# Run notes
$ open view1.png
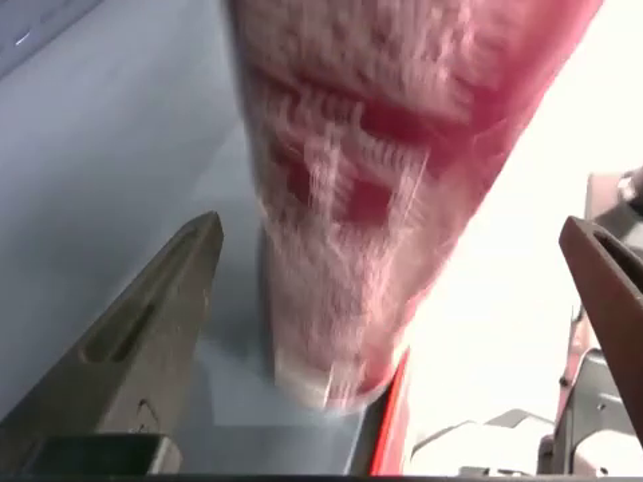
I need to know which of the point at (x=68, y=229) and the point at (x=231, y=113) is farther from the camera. The point at (x=231, y=113), by depth.
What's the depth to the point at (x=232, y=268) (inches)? Approximately 9 in.
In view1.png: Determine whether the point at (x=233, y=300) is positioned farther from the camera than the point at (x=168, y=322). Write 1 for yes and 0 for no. 1
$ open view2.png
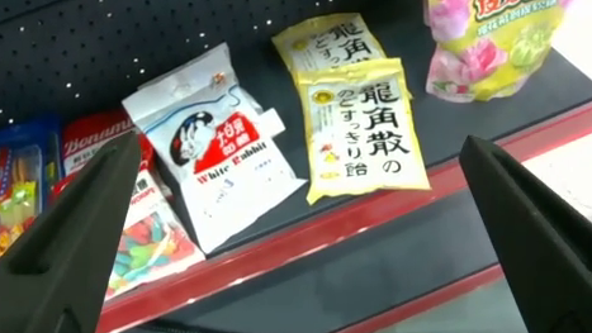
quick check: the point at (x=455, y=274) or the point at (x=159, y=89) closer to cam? The point at (x=159, y=89) is in front.
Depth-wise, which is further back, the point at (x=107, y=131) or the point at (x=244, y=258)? the point at (x=107, y=131)
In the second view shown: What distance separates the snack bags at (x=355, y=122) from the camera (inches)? 19 in from the camera.
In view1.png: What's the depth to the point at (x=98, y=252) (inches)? The camera is 9 in from the point at (x=98, y=252).
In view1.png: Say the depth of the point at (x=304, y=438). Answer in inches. Maybe 7 in.
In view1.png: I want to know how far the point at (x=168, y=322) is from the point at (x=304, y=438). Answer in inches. Approximately 5 in.
